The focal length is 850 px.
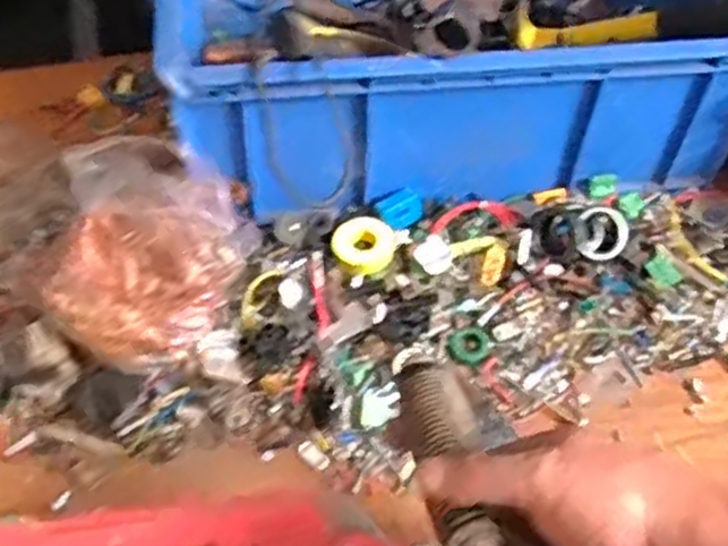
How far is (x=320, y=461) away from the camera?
2.075 feet

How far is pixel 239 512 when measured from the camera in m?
0.504

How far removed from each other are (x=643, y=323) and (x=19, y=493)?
489 mm

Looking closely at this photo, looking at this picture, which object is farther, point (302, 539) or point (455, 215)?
point (455, 215)

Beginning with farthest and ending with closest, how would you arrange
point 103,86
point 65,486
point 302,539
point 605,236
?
1. point 103,86
2. point 605,236
3. point 65,486
4. point 302,539

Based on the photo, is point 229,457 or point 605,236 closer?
point 229,457

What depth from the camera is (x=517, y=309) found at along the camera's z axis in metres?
0.696

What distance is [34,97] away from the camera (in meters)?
0.864

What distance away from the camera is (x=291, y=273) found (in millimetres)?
685

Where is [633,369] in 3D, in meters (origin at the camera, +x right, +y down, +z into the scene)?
(0.219, 0.078, 0.680)

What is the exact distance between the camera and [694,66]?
635 mm

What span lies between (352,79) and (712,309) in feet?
1.190

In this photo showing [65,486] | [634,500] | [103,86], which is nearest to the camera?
[634,500]

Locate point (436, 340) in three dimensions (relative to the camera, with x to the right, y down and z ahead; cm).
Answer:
(5.9, 5.4, 68.3)

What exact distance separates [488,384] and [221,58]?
0.358 meters

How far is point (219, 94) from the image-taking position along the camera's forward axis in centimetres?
59.3

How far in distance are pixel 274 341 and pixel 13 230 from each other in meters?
0.243

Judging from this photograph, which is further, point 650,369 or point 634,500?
point 650,369

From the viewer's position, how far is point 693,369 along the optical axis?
678mm

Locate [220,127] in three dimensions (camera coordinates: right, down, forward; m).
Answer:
(-0.104, -0.106, 0.618)

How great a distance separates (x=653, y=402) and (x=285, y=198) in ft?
1.102

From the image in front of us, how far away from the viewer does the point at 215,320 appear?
0.669 meters

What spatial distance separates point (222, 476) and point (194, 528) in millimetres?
125
